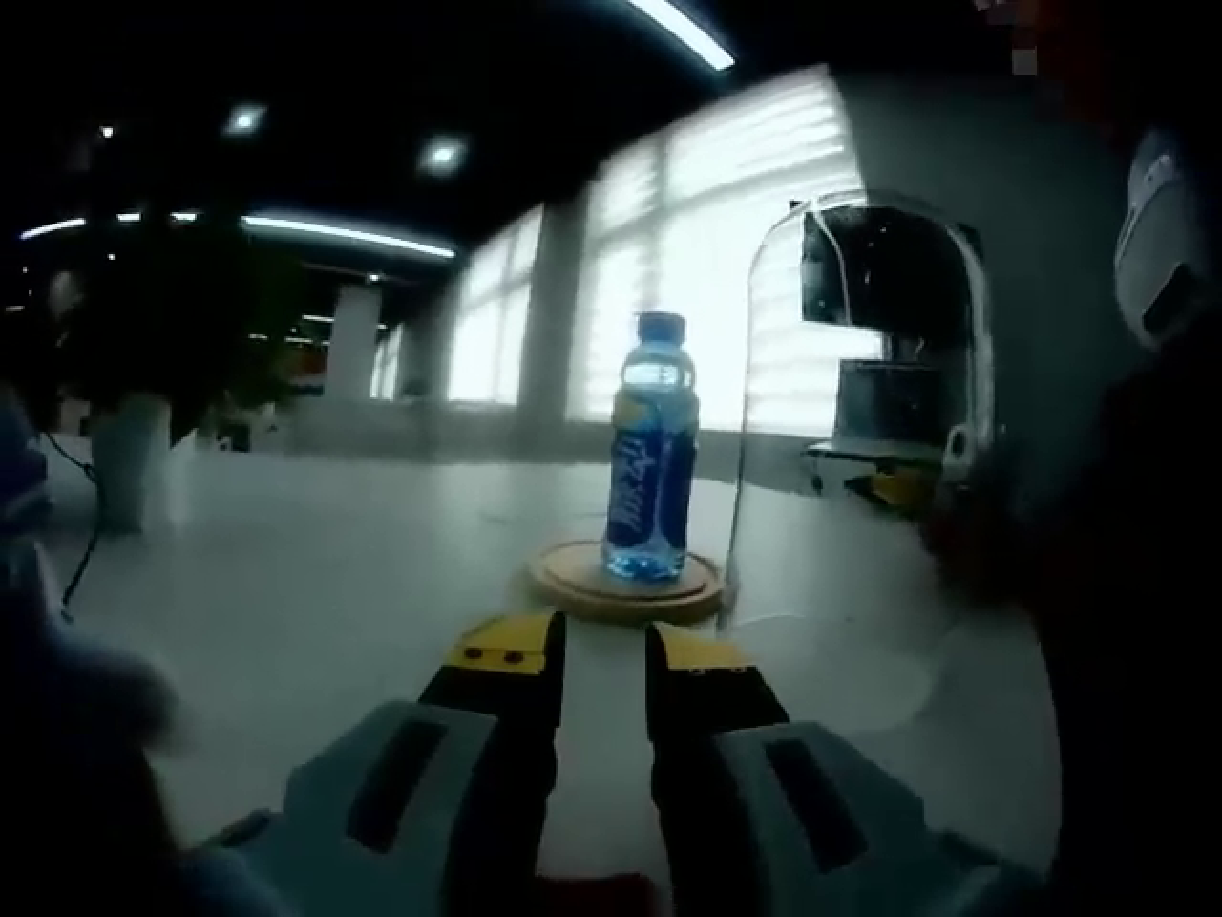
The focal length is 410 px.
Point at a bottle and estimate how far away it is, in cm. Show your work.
Pixel: (655, 421)
Opposite edges: (613, 443), (696, 451)
Apparent size = √((696 − 613)² + (451 − 443)²) = 83 px
Actual size ≈ 6.5 cm
Depth = focal length × actual size ÷ apparent size = 410 × 6.5 ÷ 83 = 32.1 cm
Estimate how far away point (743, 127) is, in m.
1.627
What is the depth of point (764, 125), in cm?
152.8
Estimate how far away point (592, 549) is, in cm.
37.6
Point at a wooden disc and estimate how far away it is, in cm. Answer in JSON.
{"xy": [569, 577], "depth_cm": 29.4}
